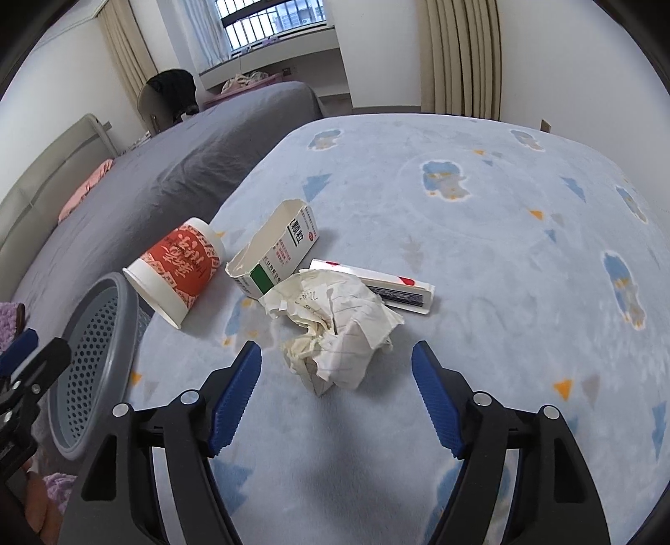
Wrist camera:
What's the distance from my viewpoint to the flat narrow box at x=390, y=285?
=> about 16.0 cm
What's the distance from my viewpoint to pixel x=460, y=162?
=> about 26.5 cm
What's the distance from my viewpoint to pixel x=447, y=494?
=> about 9.6 cm
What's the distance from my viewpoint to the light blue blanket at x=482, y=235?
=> about 19.4 cm
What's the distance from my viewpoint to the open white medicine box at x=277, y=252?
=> about 18.4 cm
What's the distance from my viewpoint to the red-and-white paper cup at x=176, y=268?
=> about 17.3 cm
